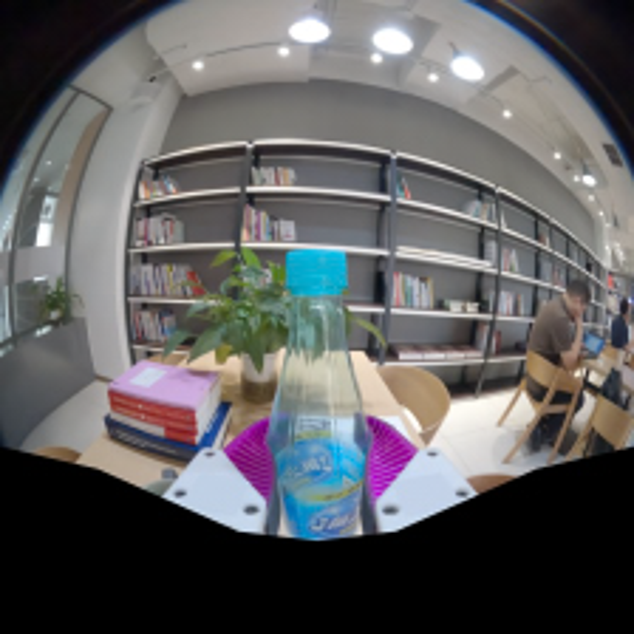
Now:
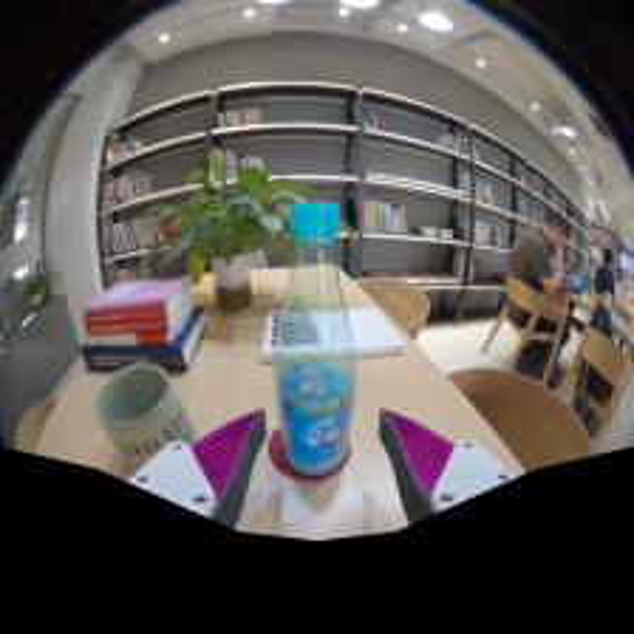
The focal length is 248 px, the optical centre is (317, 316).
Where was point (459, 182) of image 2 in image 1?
[486, 251]
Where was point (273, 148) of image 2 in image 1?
[305, 213]
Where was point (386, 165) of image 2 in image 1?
[416, 237]
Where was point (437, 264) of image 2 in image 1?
[460, 338]
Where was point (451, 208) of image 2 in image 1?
[477, 279]
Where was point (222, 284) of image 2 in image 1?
[249, 376]
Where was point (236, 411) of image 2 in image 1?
[260, 517]
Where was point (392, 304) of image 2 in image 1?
[413, 394]
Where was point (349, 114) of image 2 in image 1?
[382, 180]
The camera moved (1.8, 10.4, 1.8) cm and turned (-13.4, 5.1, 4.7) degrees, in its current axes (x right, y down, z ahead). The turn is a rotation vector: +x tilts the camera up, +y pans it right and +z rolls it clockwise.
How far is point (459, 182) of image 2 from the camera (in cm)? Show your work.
Same point in image 1: (486, 251)
Lens distortion: too large to triangulate
Estimated depth ~ 181.0 cm
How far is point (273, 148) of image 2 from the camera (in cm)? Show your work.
Same point in image 1: (305, 213)
Lens distortion: too large to triangulate
Estimated depth ~ 162.4 cm
